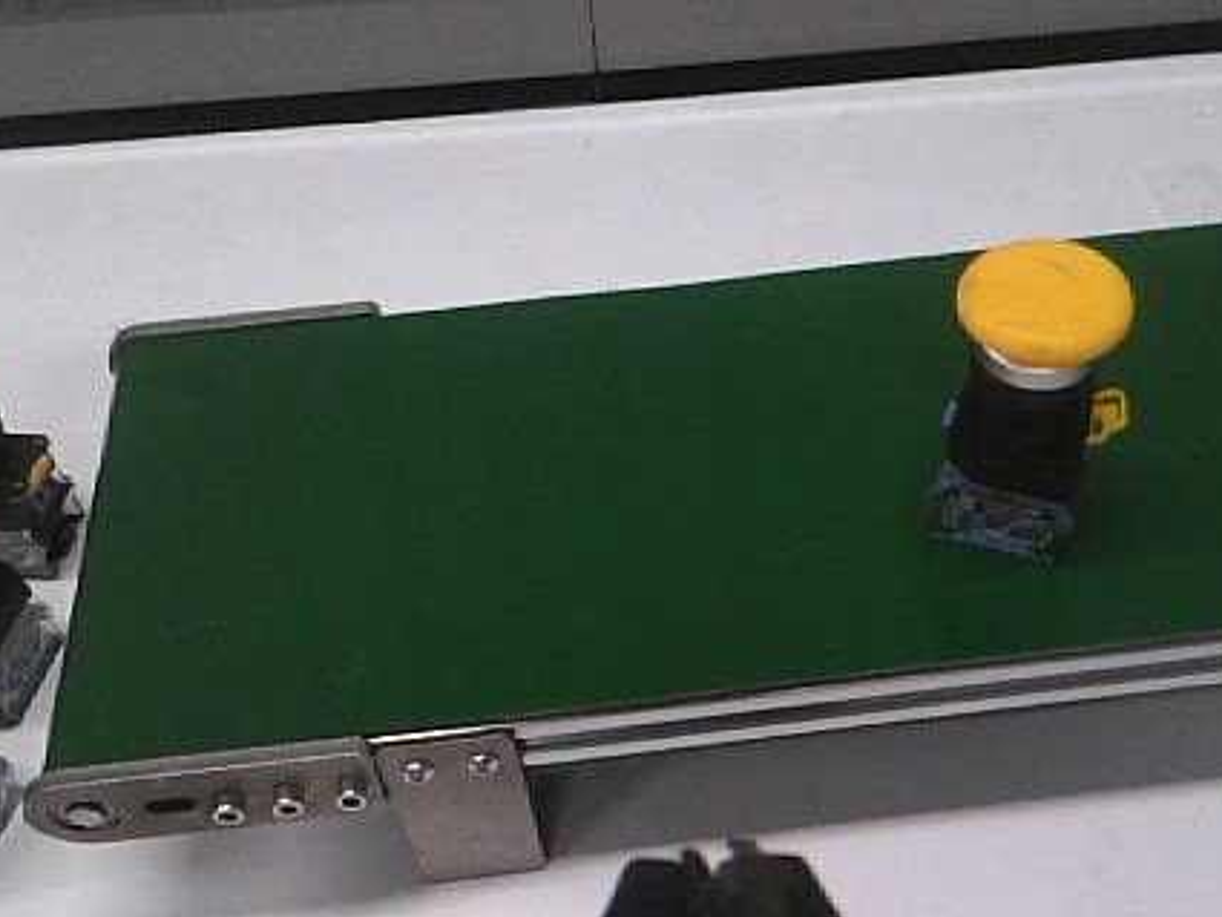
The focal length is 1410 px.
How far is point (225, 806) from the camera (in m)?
0.333
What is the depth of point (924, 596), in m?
0.353
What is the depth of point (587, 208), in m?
0.559
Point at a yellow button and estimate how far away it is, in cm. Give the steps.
Pixel: (1045, 303)
Endpoints: (958, 304), (1134, 304)
Size in pixels = 1134 − 958 = 176 px
True size ≈ 3.9 cm
Depth = focal length × true size / size in pixels = 1410 × 3.9 / 176 = 31.2 cm
